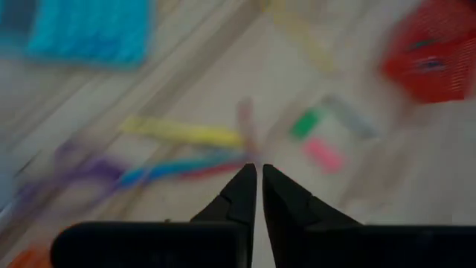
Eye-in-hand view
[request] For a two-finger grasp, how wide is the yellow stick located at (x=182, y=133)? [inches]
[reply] ~1.0 in.
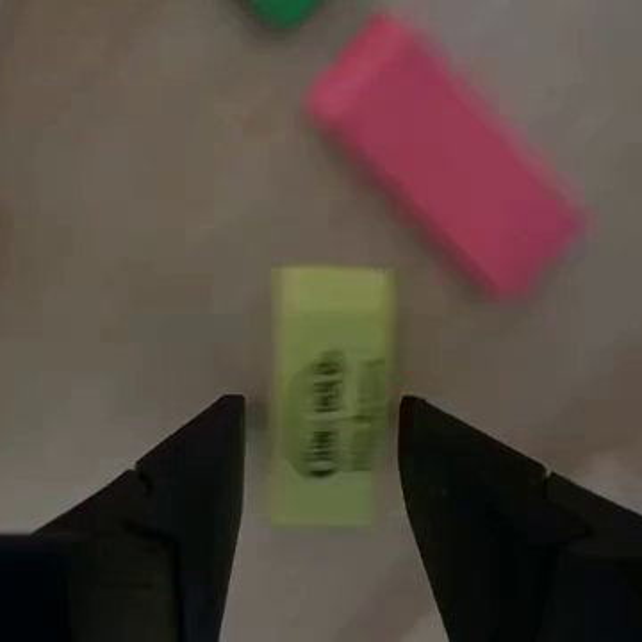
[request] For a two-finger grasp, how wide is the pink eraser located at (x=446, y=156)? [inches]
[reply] ~0.9 in.
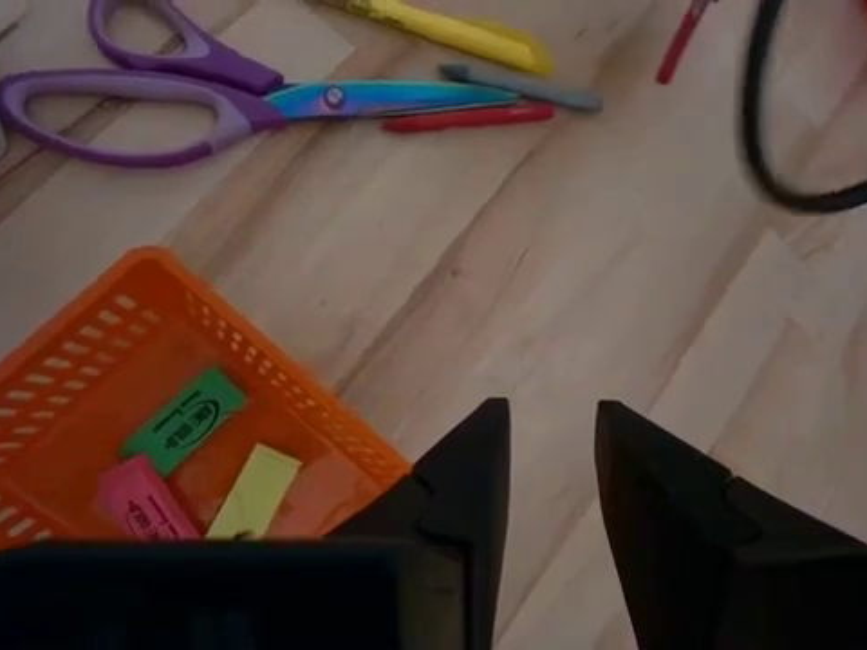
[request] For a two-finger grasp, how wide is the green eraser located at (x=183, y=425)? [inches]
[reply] ~0.8 in.
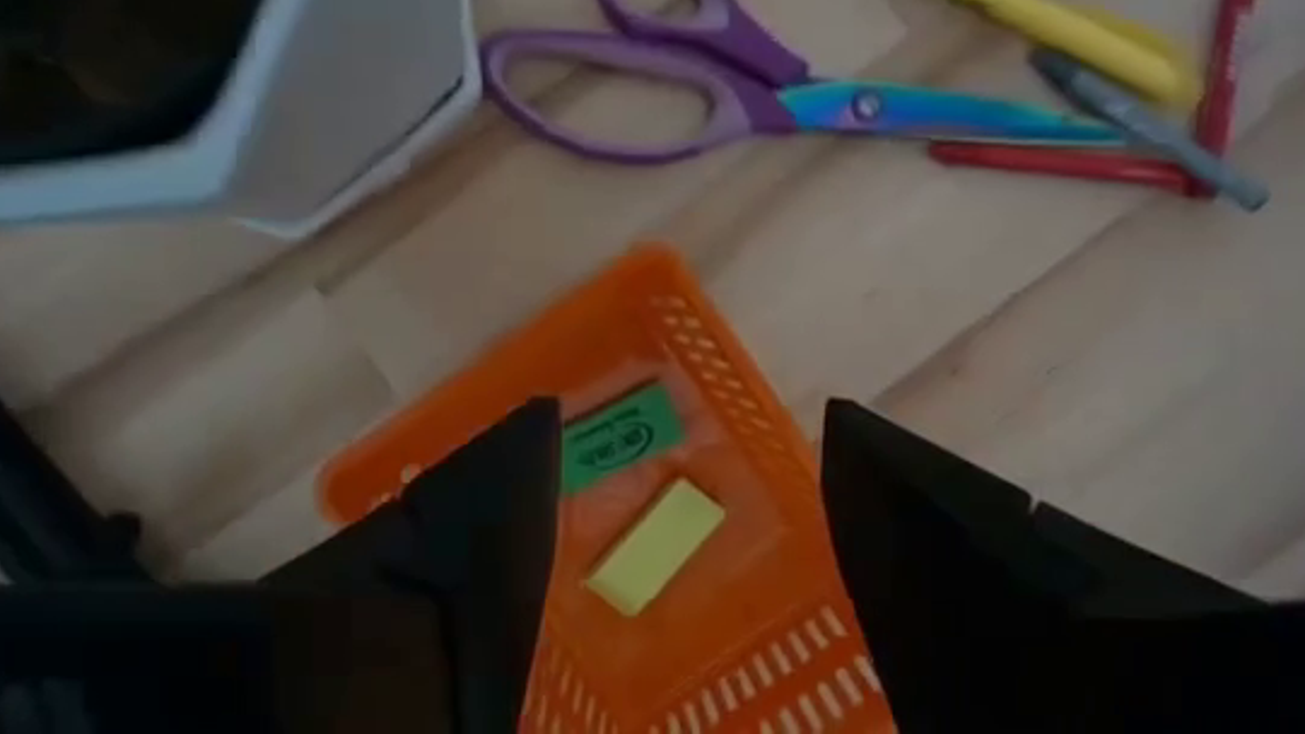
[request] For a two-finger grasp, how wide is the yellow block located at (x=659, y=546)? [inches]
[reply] ~0.9 in.
